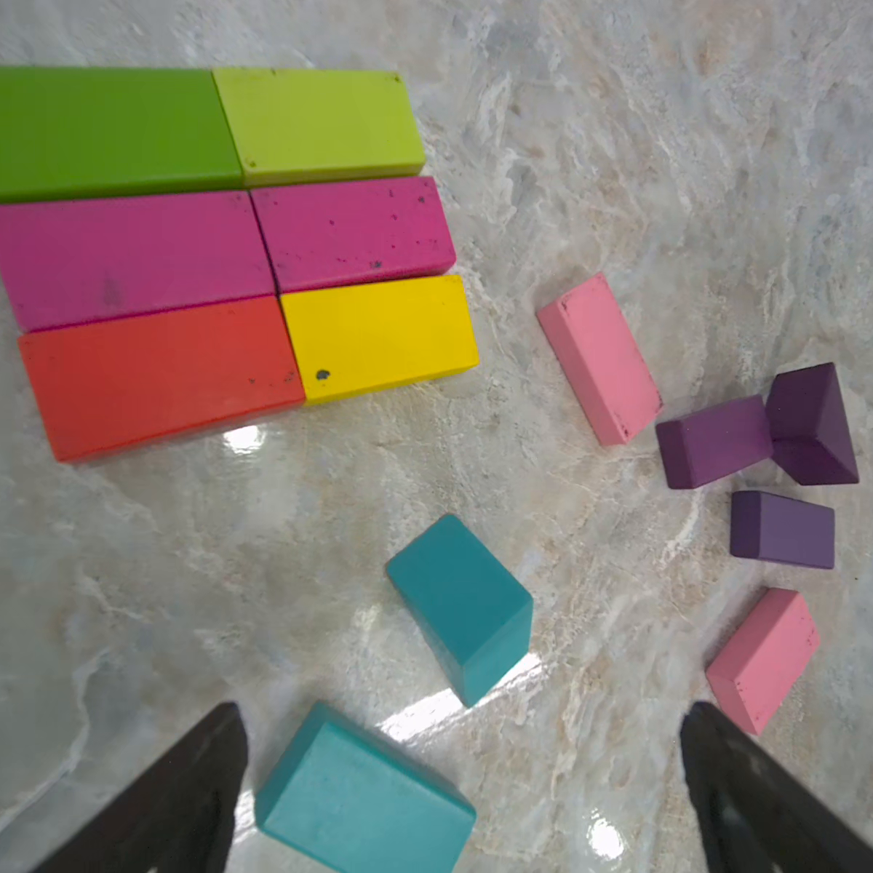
Judging by the image, how wide do you think the small purple block seen at x=779, y=529 is?
3.0 cm
Measured side to side, is the teal wedge seen at x=460, y=605 larger than 8 cm?
no
How big is the teal wedge seen at x=460, y=605 along its longest side?
5.0 cm
Which is the far one, the flat rectangle seen at x=233, y=250 or the small purple block seen at x=779, y=529?
the small purple block
